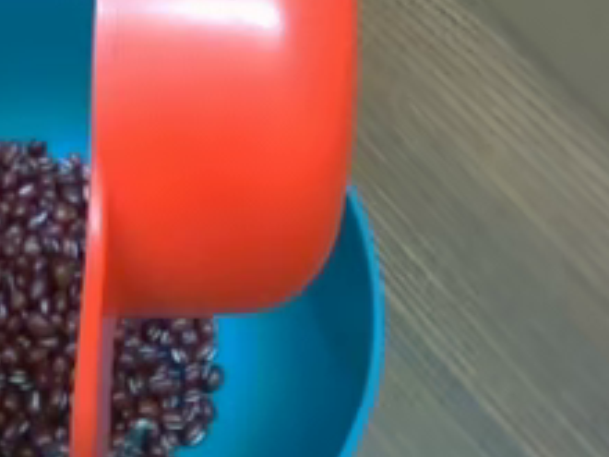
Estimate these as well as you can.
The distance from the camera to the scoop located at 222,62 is 3.8 in.
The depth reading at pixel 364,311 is 9.2 in.
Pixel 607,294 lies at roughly 15.9 in from the camera.
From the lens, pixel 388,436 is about 13.2 in away.
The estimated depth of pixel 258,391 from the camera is 10.4 in.
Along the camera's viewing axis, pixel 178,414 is 10.2 in out.
